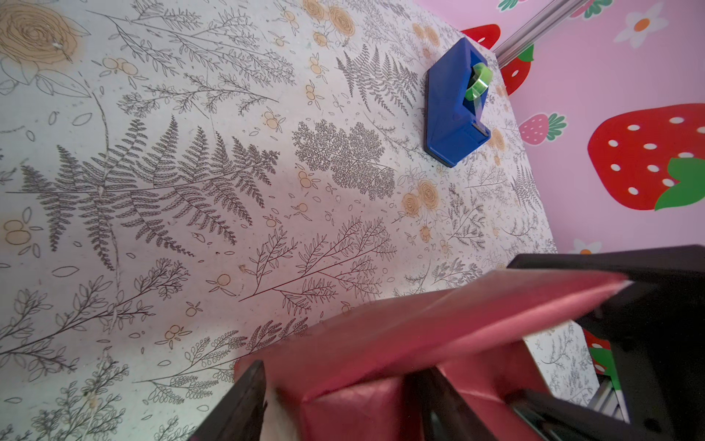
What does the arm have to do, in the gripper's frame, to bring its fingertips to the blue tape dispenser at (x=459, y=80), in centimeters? right: 16; up: 11; forward: 32
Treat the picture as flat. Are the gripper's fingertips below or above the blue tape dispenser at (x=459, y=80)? below
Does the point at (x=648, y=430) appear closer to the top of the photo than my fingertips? no
